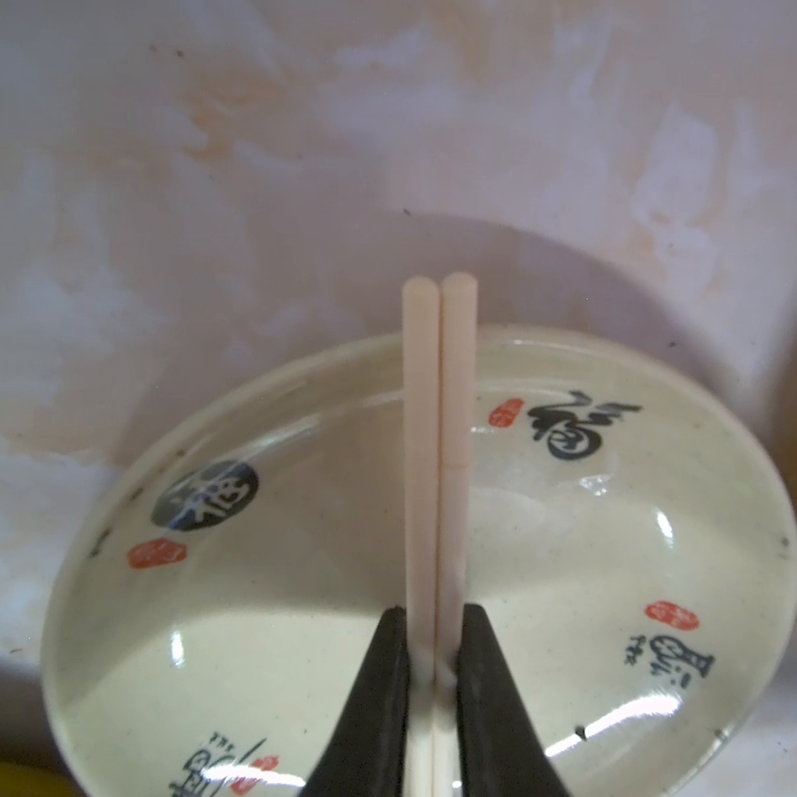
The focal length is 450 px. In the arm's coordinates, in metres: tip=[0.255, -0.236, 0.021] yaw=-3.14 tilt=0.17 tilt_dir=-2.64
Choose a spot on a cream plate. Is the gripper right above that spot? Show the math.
Cream plate: pixel (648, 552)
Where the gripper would land: (428, 634)
Error right in the picture ≈ 0.051 m
Error up in the picture ≈ 0.011 m
Picture right, in the arm's axes = (cos(yaw), sin(yaw)) = (cos(-3.14), sin(-3.14)) = (-1.000, -0.002)
Picture up, in the arm's axes = (-sin(yaw), cos(yaw)) = (0.002, -1.000)
Move = error right · picture right + error up · picture up = 0.051 · (-1.000, -0.002) + 0.011 · (0.002, -1.000) = (-0.051, -0.011) m
Goal = tip + move = (0.255, -0.236) + (-0.051, -0.011) = (0.204, -0.247) m
Distance to move = √((-0.051)² + (-0.011)²) = 0.052 m
Lined up (within 0.02 m)? 0.052 ≥ 0.02, so no
